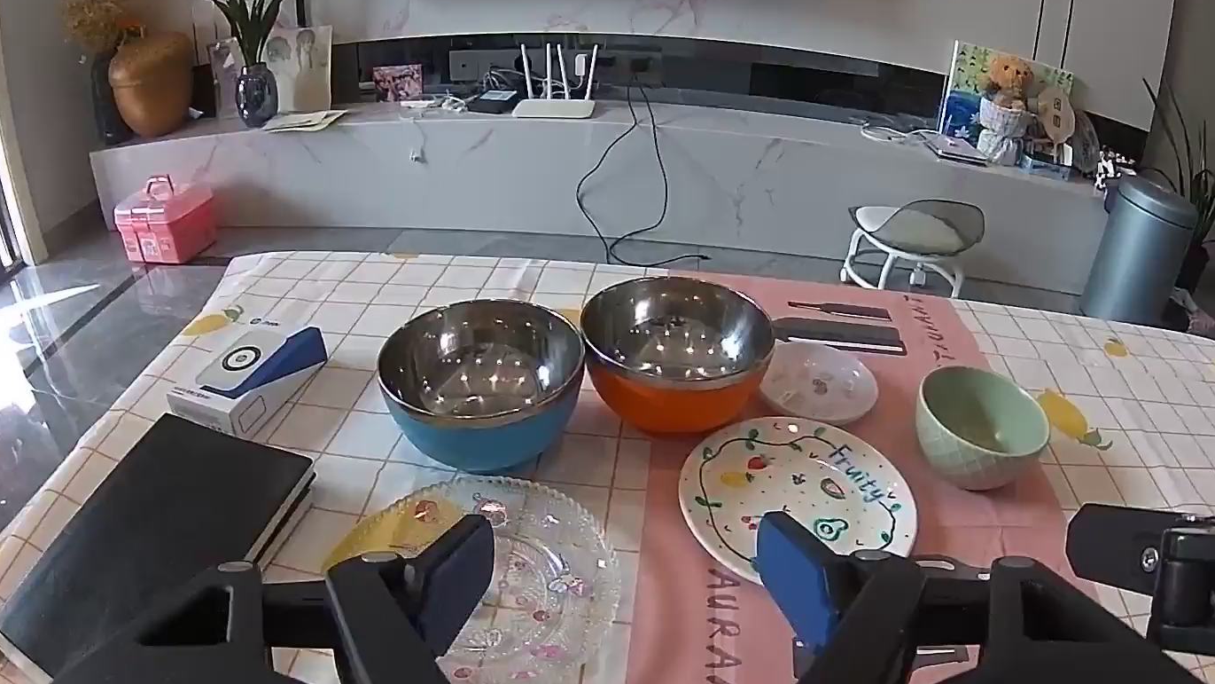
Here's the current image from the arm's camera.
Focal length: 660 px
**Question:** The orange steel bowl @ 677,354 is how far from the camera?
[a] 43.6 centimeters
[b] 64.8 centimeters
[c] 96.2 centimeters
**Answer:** a

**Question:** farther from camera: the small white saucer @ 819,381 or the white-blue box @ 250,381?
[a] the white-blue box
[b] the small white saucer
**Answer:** b

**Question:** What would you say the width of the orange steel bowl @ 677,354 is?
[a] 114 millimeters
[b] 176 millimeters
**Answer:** a

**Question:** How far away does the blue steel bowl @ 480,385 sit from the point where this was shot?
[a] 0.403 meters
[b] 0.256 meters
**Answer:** a

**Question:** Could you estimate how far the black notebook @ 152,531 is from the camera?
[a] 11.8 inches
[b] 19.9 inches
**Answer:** a

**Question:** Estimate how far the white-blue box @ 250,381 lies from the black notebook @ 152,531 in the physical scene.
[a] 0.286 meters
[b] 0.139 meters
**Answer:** b

